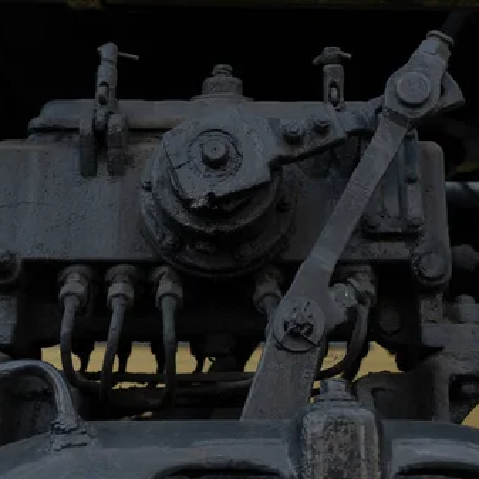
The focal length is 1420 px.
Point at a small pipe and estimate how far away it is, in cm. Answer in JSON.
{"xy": [112, 346], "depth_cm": 100.0}
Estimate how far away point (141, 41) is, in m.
1.52
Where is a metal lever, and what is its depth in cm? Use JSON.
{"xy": [347, 213], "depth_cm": 97.7}
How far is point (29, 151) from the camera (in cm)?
107.1
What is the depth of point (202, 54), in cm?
154.6
